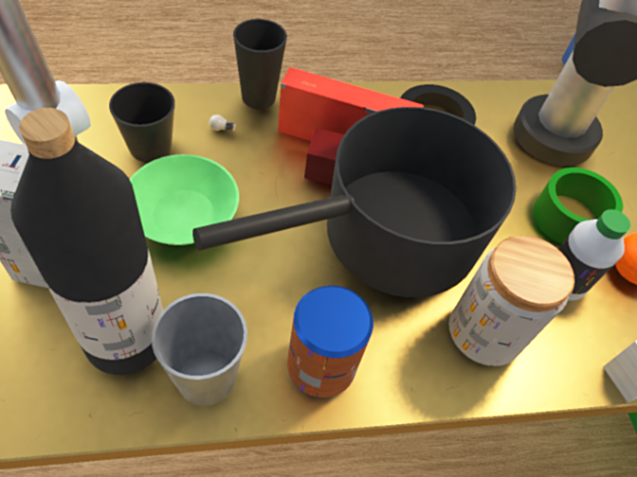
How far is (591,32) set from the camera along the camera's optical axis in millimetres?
681

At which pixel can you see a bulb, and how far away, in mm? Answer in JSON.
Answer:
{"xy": [221, 123], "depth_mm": 795}

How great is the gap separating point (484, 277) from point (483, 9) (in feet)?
7.25

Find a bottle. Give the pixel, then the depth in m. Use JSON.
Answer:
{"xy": [594, 249], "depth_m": 0.637}

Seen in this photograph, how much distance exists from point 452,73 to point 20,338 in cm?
193.8

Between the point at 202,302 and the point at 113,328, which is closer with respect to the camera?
the point at 113,328

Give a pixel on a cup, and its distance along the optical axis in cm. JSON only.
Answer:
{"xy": [144, 111], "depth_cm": 76.6}

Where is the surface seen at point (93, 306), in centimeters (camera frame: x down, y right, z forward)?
(5.6, -18.5, 47.9)

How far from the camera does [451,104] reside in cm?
86.6

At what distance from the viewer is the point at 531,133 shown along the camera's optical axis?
32.34 inches

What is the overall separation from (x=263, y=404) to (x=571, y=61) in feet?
1.87

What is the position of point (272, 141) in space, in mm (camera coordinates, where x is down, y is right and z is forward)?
(-134, -63, 808)

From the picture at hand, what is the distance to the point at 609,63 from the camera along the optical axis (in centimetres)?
70.3

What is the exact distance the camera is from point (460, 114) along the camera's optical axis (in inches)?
33.70

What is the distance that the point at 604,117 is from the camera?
35.63 inches

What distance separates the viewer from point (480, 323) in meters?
0.59

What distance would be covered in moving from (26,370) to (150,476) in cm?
81.7

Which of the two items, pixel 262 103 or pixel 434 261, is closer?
pixel 434 261

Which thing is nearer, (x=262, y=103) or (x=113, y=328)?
(x=113, y=328)

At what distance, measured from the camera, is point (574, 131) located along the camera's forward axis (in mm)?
810
